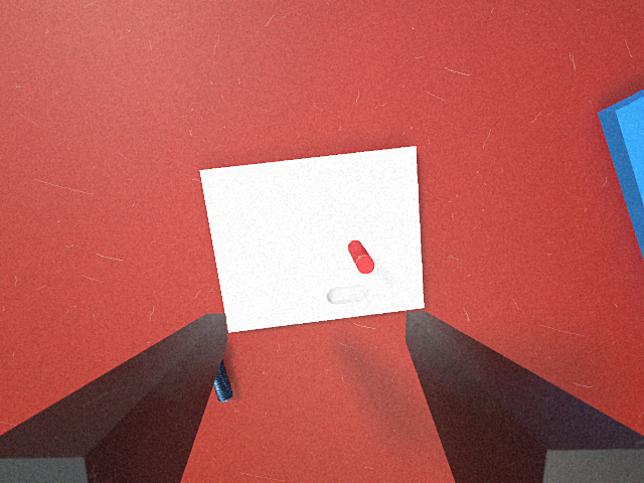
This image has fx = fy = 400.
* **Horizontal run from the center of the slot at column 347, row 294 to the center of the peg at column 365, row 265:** 3.0 centimeters
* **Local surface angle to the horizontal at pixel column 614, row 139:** 90°
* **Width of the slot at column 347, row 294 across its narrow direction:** 1.1 centimeters
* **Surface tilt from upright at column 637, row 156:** 90°
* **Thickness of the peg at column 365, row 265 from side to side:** 0.9 centimeters
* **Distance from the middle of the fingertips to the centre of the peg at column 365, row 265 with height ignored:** 2.8 centimeters
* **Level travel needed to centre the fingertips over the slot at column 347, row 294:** 3.3 centimeters
